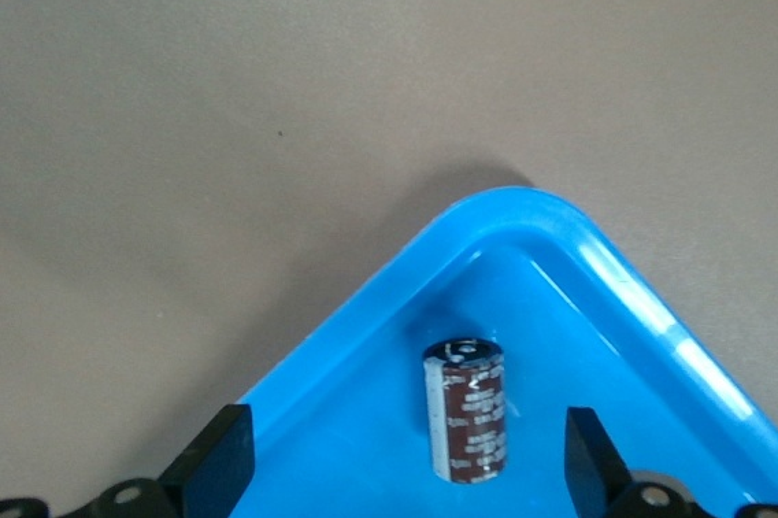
Query: How much length does the capacitor have, in millimetres? Just the number.
Result: 52
Query: How far is the capacitor from me, looking through this camera, in millimetres? Just the number.
Result: 187
Query: need width of the capacitor
Report lengths in millimetres. Just the number.
Result: 29
